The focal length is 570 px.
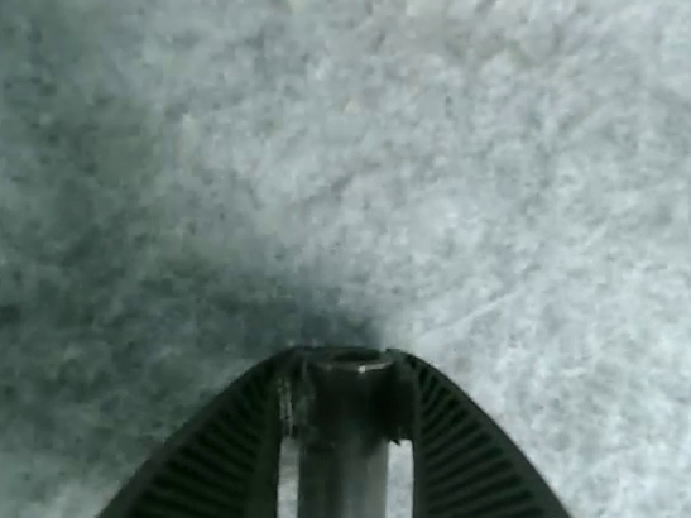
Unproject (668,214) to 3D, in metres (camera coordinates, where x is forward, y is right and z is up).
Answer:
(0.127, 0.074, 0.010)

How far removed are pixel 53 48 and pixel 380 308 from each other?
8.9 centimetres

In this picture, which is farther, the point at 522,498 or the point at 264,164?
the point at 264,164

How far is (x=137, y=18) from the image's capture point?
0.125 meters

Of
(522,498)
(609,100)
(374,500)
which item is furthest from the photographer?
(609,100)

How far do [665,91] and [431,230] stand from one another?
0.065 meters

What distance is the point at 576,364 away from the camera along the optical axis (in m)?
0.127

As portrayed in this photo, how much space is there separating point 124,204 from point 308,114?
4.3cm

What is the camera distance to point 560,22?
0.130 m

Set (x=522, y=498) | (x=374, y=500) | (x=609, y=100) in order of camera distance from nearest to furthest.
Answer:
(x=522, y=498), (x=374, y=500), (x=609, y=100)

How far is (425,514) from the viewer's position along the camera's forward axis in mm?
81

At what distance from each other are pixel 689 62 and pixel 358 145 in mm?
82

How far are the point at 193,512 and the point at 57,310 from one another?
64 millimetres

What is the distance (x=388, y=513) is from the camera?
12.5 cm

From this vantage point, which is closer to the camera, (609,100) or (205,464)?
(205,464)

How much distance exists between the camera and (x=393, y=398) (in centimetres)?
10.7

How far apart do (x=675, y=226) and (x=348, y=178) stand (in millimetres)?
75

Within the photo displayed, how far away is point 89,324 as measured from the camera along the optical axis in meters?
0.124

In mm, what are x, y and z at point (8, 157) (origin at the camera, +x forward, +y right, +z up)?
(123, -70, 21)

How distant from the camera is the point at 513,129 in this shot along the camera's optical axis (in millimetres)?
126

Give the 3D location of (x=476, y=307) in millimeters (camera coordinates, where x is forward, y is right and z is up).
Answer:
(127, 30, -11)

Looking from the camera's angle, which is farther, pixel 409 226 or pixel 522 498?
pixel 409 226

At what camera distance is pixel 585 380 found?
0.127 metres
